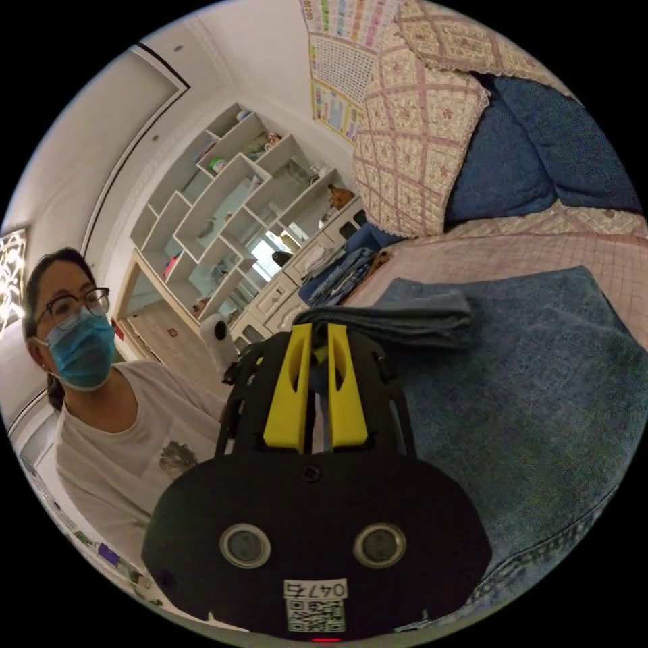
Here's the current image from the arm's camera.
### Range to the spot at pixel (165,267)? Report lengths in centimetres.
232.0

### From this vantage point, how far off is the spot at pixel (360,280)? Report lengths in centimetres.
119.3

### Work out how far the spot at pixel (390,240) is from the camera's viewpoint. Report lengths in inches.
49.5

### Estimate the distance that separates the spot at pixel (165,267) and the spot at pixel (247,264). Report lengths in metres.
1.523

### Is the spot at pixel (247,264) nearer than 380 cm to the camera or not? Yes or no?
Yes.

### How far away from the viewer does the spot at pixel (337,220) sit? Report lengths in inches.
78.8

